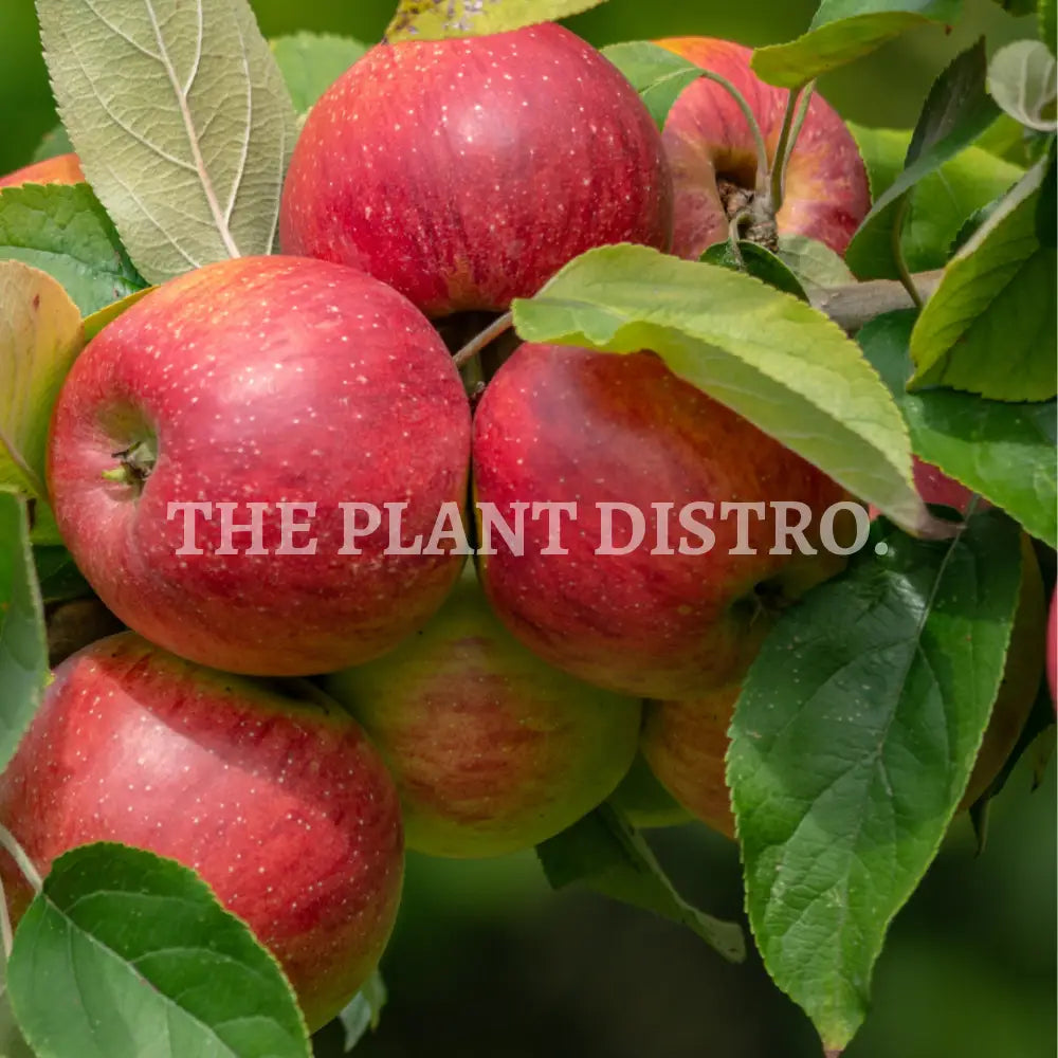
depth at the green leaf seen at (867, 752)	40.3 cm
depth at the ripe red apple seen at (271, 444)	39.8 cm
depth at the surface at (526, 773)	45.9 cm
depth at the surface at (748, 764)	40.6 cm
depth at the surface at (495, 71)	42.6 cm
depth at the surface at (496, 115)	42.0 cm
